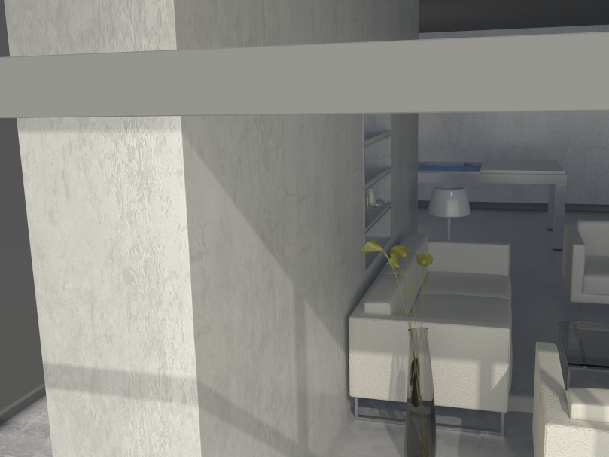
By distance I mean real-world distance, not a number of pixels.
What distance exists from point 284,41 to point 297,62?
201 cm

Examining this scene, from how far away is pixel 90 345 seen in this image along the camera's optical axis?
1883 mm

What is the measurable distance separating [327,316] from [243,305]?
1.07 metres

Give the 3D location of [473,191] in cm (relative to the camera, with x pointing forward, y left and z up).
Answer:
(956, -243, 53)

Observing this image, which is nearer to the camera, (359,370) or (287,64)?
(287,64)

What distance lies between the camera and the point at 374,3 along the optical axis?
3.95m

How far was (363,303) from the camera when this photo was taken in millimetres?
3645

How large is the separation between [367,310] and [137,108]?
3036 mm

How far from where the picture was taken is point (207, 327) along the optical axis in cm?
186

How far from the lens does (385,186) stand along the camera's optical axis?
4733mm

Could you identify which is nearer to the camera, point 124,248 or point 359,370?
point 124,248

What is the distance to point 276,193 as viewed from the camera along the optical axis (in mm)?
2378

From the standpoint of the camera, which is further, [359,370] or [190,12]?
[359,370]

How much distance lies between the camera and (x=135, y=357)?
1.85 m

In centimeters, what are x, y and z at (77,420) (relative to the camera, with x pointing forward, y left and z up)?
(195, 66, -55)

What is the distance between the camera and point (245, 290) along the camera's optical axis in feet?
6.95

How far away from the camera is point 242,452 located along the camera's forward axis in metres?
2.15

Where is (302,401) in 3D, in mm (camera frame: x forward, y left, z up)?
(2786, 6, -720)

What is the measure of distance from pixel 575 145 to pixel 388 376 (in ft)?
22.2

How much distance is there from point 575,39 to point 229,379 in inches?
68.9

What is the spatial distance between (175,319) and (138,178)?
384mm

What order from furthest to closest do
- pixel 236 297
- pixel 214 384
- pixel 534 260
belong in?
pixel 534 260
pixel 236 297
pixel 214 384

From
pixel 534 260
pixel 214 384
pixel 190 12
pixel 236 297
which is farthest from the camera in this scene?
pixel 534 260
